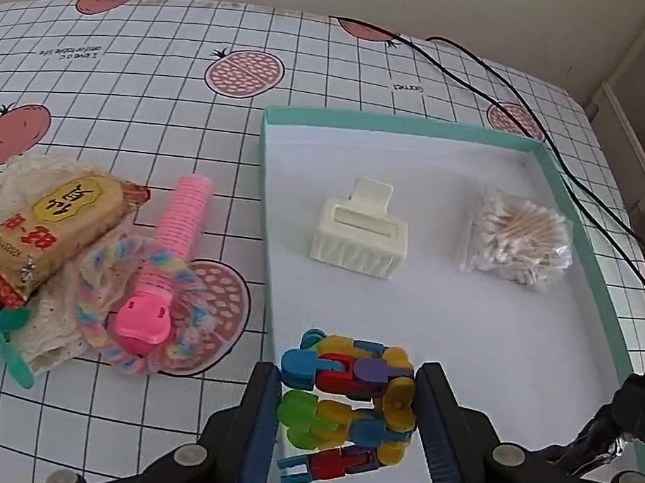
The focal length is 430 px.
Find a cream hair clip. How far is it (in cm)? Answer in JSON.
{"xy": [358, 235], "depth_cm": 23.3}
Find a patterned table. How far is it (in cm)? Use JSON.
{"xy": [90, 433], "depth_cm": 17.9}
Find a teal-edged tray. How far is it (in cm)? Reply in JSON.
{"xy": [593, 260], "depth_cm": 27.8}
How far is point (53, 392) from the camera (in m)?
0.18
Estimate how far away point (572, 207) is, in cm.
29.8
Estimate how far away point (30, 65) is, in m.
0.28
